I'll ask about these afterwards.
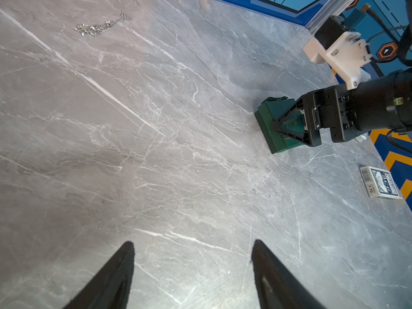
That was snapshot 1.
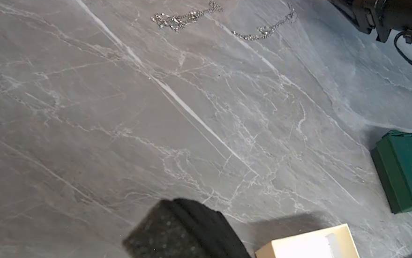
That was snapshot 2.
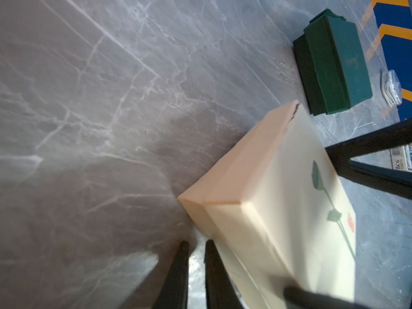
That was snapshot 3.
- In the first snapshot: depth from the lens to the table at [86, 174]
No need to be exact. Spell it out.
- Seven inches
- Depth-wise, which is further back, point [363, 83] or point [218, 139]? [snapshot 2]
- Point [363, 83]
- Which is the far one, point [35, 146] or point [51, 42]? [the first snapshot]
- Point [51, 42]
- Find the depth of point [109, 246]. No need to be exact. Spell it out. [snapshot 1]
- Seven inches
